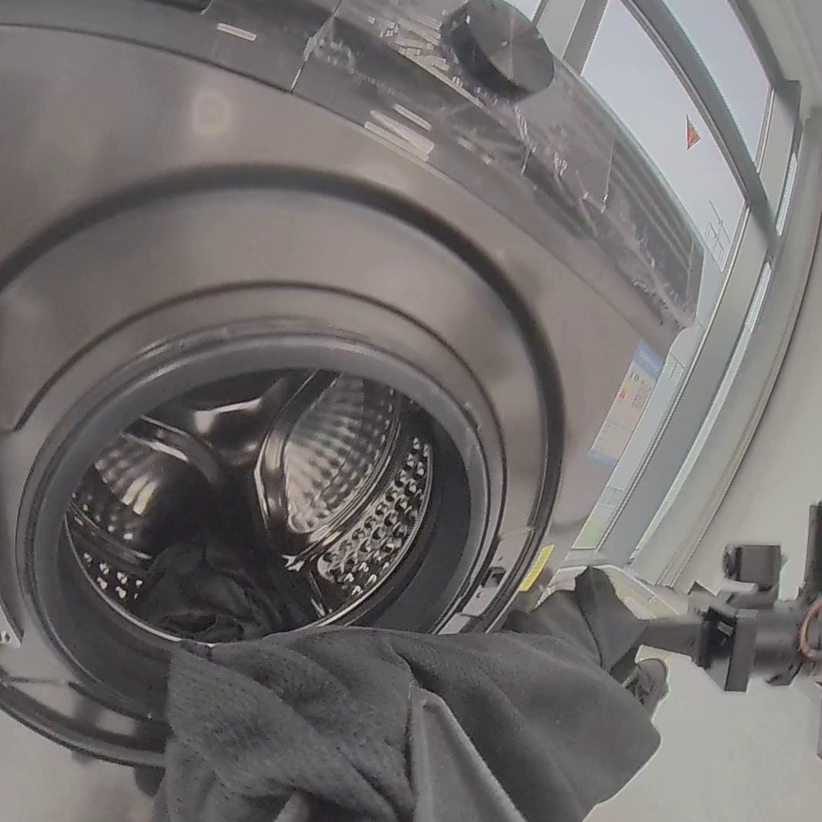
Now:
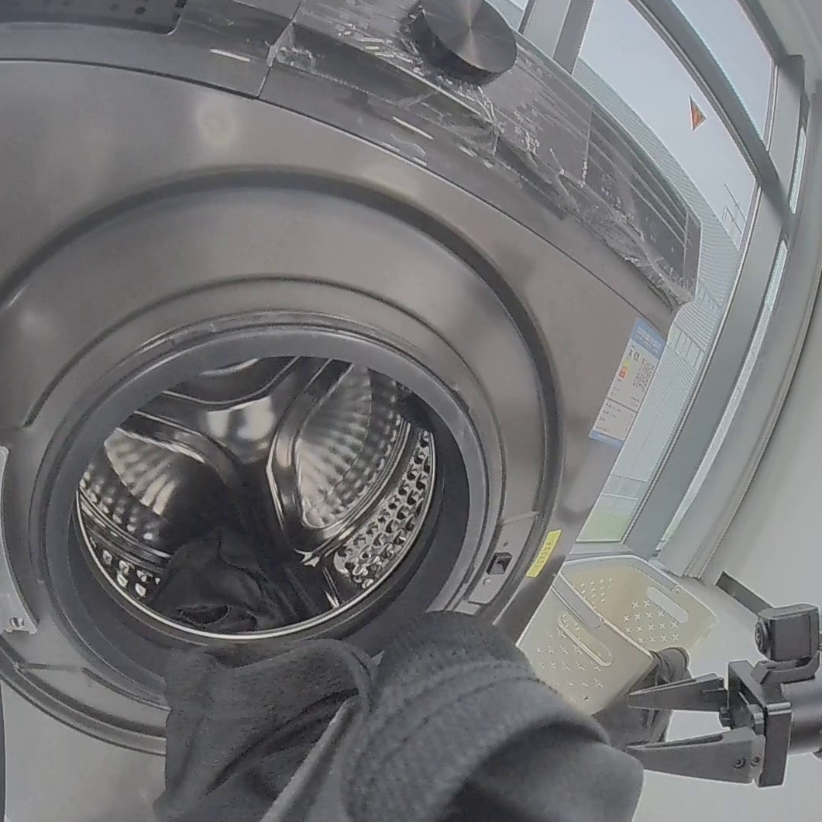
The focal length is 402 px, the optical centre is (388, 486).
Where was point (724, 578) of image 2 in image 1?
[696, 587]
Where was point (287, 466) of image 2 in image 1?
[275, 469]
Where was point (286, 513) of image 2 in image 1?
[271, 516]
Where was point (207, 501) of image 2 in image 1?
[190, 502]
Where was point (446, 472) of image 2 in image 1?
[443, 484]
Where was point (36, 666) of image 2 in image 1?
[19, 680]
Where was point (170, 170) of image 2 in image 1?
[190, 161]
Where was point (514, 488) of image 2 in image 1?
[513, 503]
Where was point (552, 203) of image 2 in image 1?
[571, 225]
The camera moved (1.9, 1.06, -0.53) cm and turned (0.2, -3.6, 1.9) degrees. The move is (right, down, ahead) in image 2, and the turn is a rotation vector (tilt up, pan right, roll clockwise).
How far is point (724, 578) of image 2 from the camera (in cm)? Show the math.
In image 1: (696, 587)
Lens distortion: too large to triangulate
Depth ≈ 176.4 cm
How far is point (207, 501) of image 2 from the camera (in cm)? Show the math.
In image 1: (190, 502)
Lens distortion: too large to triangulate
Depth ≈ 50.8 cm
